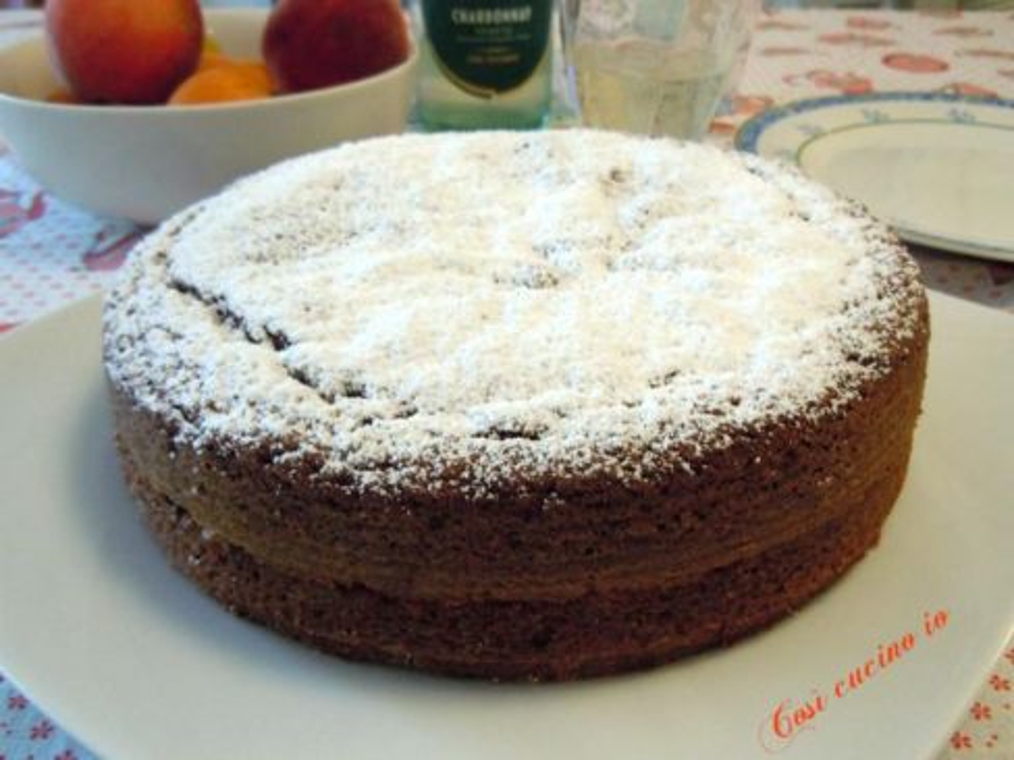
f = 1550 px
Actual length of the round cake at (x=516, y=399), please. ~24.2 centimetres
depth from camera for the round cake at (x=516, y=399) ~45.7 centimetres
